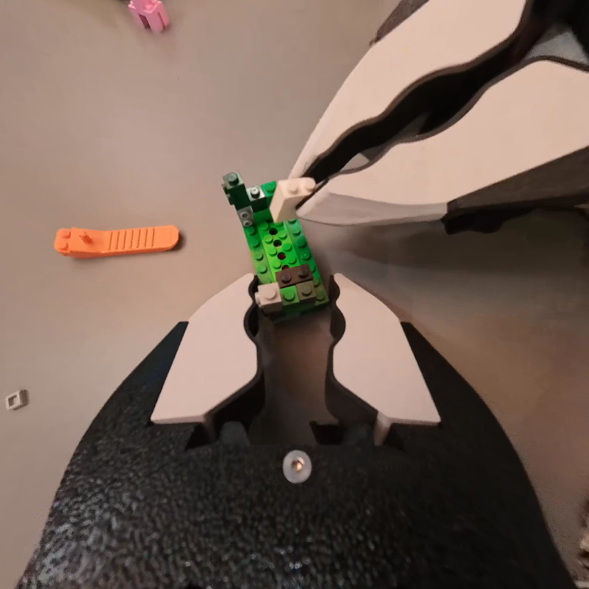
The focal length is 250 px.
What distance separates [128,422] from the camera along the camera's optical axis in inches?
2.39

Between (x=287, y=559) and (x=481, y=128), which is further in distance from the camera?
(x=481, y=128)

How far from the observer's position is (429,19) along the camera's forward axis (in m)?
0.078

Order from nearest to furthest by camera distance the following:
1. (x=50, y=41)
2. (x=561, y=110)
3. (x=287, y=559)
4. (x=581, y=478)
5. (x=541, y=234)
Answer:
(x=287, y=559) < (x=561, y=110) < (x=581, y=478) < (x=541, y=234) < (x=50, y=41)

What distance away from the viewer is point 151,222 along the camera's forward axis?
0.164 meters

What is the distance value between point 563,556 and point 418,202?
164 millimetres

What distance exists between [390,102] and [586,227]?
15.8 centimetres

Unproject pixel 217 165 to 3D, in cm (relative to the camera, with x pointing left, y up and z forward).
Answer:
(5.4, 9.1, 17.5)

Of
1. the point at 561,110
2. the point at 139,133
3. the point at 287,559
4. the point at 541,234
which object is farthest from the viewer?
the point at 139,133

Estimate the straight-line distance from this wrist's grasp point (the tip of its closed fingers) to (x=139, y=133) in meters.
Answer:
0.167

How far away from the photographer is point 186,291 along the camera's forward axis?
15.0cm

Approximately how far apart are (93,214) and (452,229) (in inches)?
8.70

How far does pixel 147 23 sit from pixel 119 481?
33.7 centimetres

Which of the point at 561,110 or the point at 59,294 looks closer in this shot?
the point at 561,110

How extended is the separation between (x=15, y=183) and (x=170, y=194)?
0.117 meters

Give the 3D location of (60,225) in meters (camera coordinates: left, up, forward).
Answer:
(0.158, 0.046, 0.167)

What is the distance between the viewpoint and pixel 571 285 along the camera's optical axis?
0.139m

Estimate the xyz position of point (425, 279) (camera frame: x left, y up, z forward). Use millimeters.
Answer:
(-77, 9, 145)

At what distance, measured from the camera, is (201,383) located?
0.230ft

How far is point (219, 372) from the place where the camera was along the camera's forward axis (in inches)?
2.90

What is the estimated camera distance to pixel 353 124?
89mm

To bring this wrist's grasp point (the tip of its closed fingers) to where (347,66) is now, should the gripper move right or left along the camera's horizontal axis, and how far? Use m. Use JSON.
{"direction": "right", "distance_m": 0.042}

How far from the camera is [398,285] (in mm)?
145

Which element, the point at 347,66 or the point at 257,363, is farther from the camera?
the point at 347,66

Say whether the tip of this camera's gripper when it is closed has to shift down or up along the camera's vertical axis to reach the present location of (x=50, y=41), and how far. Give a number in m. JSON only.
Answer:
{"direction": "up", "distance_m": 0.216}

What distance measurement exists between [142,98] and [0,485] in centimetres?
26.4

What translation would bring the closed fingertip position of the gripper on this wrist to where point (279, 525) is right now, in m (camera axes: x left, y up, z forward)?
(0.003, -0.048, -0.102)
